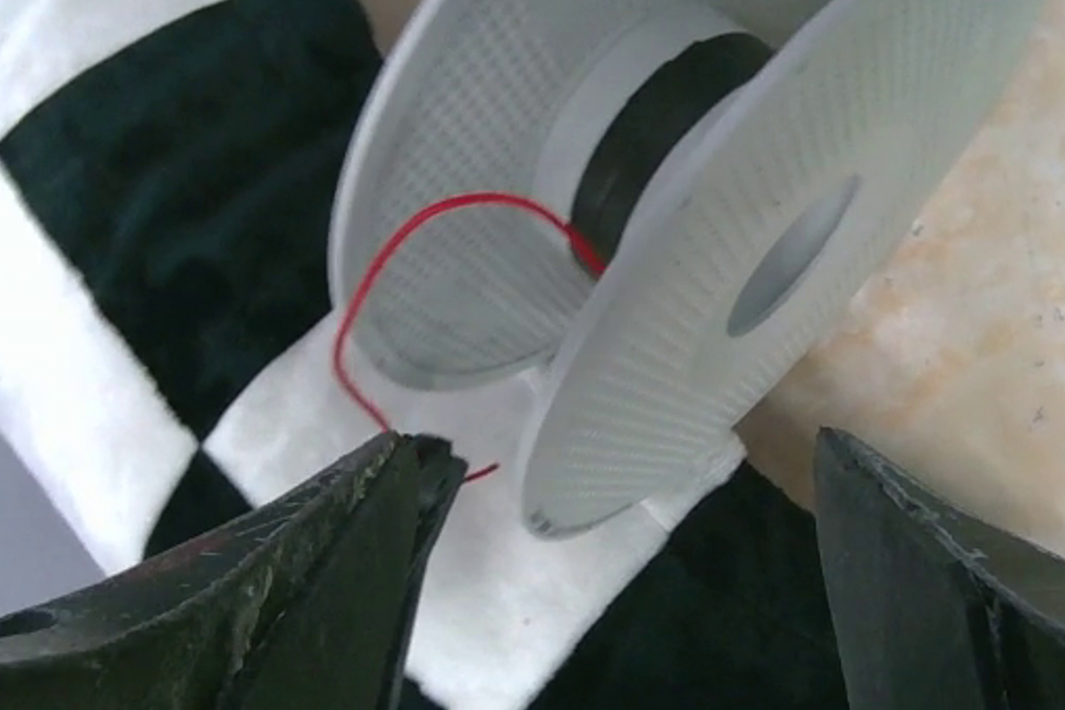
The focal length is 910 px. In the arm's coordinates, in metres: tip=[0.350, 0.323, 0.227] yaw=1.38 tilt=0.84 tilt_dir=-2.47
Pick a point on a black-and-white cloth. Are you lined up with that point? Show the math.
Black-and-white cloth: pixel (93, 59)
Where the gripper would land if lowered vertically: (1028, 216)
Error right in the image: about -0.312 m
Error up in the image: about 0.041 m
Image right, in the arm's axes = (cos(yaw), sin(yaw)) = (cos(1.38), sin(1.38)) = (0.190, 0.982)
Image up, in the arm's axes = (-sin(yaw), cos(yaw)) = (-0.982, 0.190)
Move = error right * image right + error up * image up = -0.312 * (0.190, 0.982) + 0.041 * (-0.982, 0.190) = (-0.100, -0.299) m
Target = tip + move = (0.350, 0.323) + (-0.100, -0.299) = (0.250, 0.024) m
Length of the move = sqrt((-0.100)^2 + (-0.299)^2) = 0.315 m
Lined up (within 0.02 m)? 0.315 >= 0.02, so no
